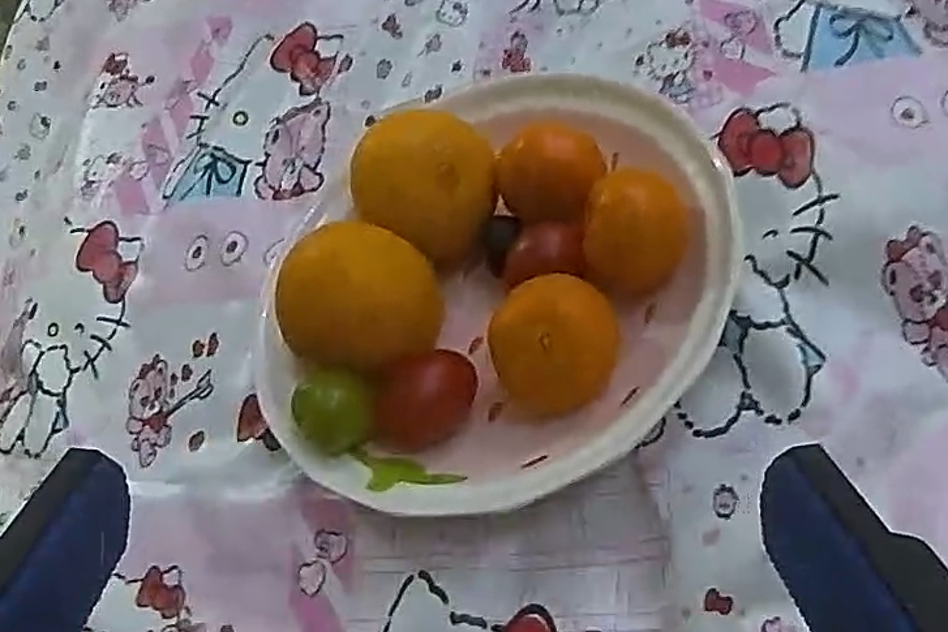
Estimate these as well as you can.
[request] Is the red tomato at <428, 390> narrow enough to go between the gripper's fingers at their full opening of 9 cm?
[reply] yes
[request] Does the green tomato at <334, 408> span more than 6 cm in width?
[reply] no
[request] In the camera's frame, what displacement brings the red tomato at <428, 390> to where the green tomato at <334, 408> is? Give left/right, up/down and forward/back.
[reply] left 3.3 cm; down 0.6 cm; back 0.5 cm
